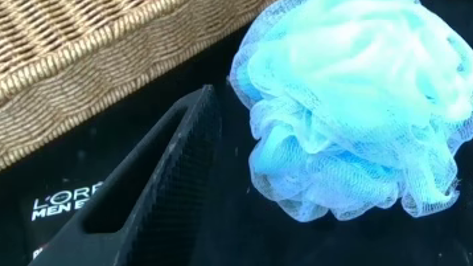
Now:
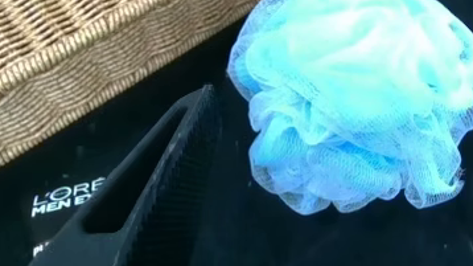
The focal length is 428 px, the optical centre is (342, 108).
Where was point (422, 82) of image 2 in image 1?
[420, 94]
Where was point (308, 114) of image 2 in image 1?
[308, 123]
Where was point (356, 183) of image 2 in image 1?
[354, 191]
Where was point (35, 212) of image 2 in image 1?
[35, 216]
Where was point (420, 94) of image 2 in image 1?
[418, 105]
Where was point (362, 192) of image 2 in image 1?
[360, 200]
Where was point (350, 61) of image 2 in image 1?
[351, 72]
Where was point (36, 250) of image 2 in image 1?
[36, 253]
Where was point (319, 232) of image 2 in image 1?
[316, 239]
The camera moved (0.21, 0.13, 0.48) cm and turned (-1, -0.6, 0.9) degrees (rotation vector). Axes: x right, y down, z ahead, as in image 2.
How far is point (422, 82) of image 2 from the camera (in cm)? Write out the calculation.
Same point in image 1: (420, 94)
Lens distortion: small
Corrected for the turn = (420, 94) rotated by (1, 0.6, -0.9) degrees = (424, 85)
Parallax in y = 85 - 82 = 3 px, too small to triangulate
Estimated depth: about 20.2 cm
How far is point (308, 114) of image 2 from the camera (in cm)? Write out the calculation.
Same point in image 1: (308, 123)
Lens distortion: small
Corrected for the turn = (308, 123) rotated by (1, 0.6, -0.9) degrees = (313, 116)
Parallax in x = 313 - 308 = 5 px, too small to triangulate
Estimated depth: about 20.6 cm
